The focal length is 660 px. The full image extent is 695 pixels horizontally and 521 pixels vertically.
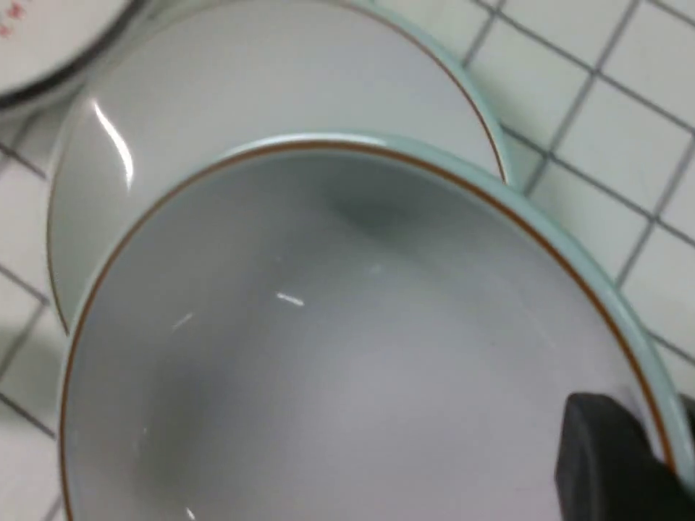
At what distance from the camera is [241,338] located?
0.187 metres

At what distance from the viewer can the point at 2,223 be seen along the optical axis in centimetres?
28.0

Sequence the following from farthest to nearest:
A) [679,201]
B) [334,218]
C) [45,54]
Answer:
1. [45,54]
2. [679,201]
3. [334,218]

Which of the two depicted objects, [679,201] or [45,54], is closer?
[679,201]

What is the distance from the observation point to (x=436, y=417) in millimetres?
178

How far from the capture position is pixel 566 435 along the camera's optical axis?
0.345 feet

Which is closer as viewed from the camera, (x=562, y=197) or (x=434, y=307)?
(x=434, y=307)

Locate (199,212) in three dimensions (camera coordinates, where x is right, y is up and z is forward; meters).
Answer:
(-0.038, 0.012, 0.172)

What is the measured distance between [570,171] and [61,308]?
0.204 meters

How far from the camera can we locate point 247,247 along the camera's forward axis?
0.584ft

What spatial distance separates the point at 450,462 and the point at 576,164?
14.3 centimetres

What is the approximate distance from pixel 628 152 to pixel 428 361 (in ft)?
0.473

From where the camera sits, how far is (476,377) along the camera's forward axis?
0.566 feet

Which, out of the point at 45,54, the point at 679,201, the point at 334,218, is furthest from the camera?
the point at 45,54

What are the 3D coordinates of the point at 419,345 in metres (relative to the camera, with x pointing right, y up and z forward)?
(0.020, -0.023, 0.177)

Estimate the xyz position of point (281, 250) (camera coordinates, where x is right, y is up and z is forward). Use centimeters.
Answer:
(-1.8, 0.3, 17.8)

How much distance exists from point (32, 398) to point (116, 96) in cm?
12.4

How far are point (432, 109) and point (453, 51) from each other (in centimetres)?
3.5

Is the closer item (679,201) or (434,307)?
(434,307)

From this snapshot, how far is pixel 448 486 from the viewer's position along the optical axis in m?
0.177

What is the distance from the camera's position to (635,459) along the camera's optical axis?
0.088 meters

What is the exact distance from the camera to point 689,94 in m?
0.263

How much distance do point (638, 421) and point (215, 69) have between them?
0.703ft
